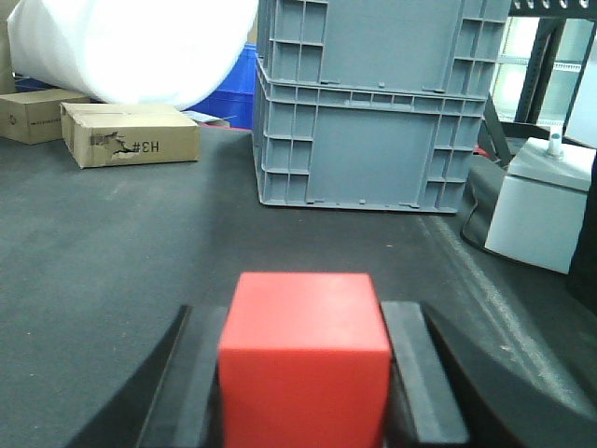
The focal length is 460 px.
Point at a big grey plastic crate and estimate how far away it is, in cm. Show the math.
Pixel: (373, 104)
Edges: (354, 208), (371, 91)
Apparent span = √((371 − 354)² + (208 − 91)²) = 118 px
Real span ≈ 21.5 cm
Depth = focal length × real span / apparent span = 460 × 21.5 / 118 = 83.8 cm
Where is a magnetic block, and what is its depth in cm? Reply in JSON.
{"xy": [305, 374], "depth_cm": 8.8}
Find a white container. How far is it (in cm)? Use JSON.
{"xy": [541, 206], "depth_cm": 69.0}
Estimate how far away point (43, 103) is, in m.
1.047
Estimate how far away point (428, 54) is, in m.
0.780
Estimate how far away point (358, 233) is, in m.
0.788
